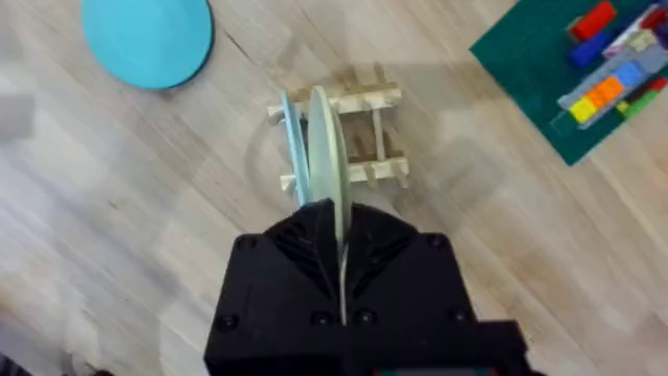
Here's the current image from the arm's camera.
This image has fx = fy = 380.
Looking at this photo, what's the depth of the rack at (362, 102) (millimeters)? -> About 356 mm.
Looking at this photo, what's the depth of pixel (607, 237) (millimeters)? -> About 414 mm.
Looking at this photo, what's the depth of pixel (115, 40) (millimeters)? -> About 348 mm.
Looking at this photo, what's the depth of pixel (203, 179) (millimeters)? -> About 390 mm.
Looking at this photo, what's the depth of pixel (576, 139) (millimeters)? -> About 383 mm.
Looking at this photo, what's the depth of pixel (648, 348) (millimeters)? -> About 452 mm.
